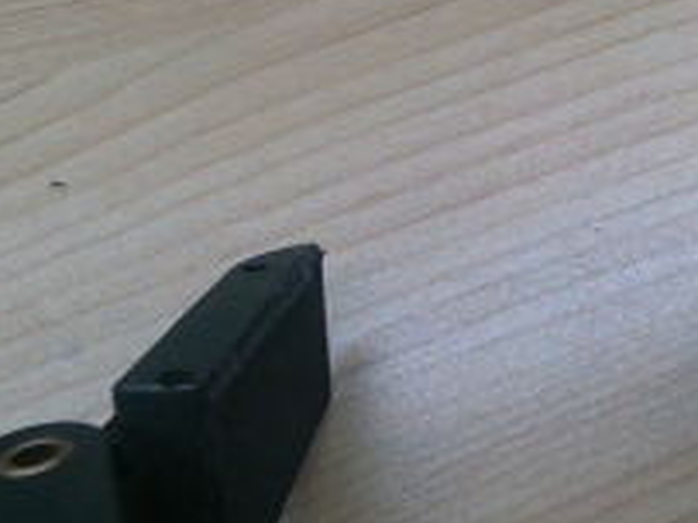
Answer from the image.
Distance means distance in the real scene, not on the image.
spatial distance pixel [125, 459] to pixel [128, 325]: 0.058 meters
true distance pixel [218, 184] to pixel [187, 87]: 0.023 meters
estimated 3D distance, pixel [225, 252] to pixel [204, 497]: 0.063 meters
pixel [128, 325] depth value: 0.123 meters
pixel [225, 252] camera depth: 0.126 meters
